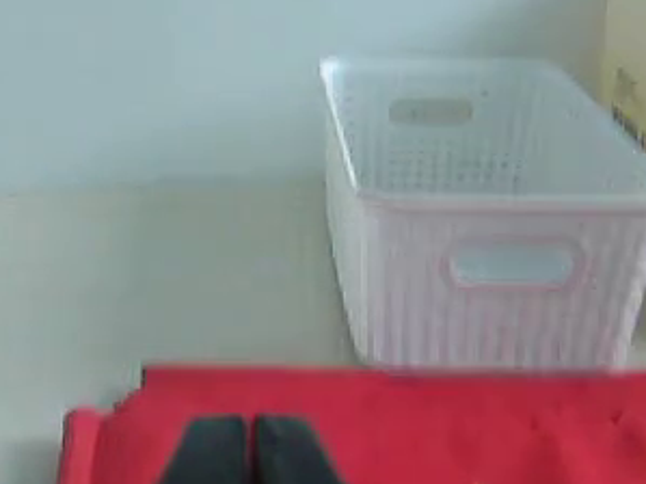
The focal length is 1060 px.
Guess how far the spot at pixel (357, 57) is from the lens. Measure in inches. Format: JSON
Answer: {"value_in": 27.0}
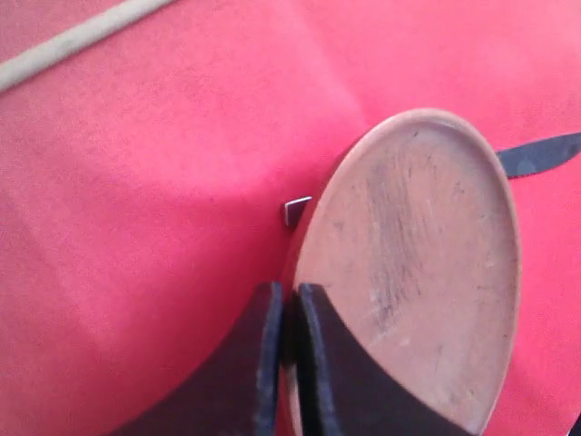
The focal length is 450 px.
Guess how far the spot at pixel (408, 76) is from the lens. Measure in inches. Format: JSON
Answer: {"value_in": 7.7}
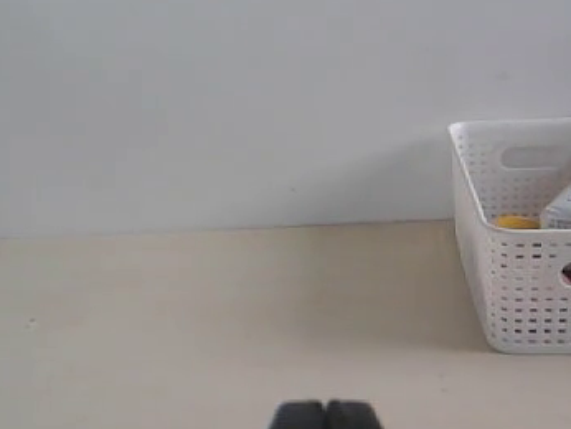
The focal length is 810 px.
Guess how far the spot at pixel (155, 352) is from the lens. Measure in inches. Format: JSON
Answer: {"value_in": 20.8}
